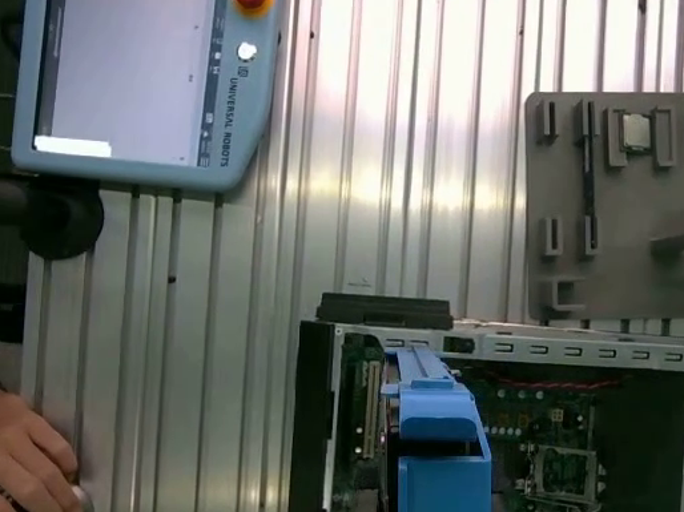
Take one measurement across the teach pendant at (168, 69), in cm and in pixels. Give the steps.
Real span ≈ 23.0 cm
Edges: (21, 54), (272, 80)
Apparent span = √((272 - 21)² + (80 - 54)²) = 252 px
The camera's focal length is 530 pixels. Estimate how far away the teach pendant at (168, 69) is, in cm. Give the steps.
Depth = focal length × real span / apparent span = 530 × 23.0 / 252 = 48.4 cm
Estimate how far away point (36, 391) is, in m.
0.50
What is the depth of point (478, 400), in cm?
48.7
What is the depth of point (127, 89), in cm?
47.7
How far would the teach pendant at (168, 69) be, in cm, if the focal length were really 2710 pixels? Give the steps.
Depth = focal length × real span / apparent span = 2710 × 23.0 / 252 = 247.3 cm
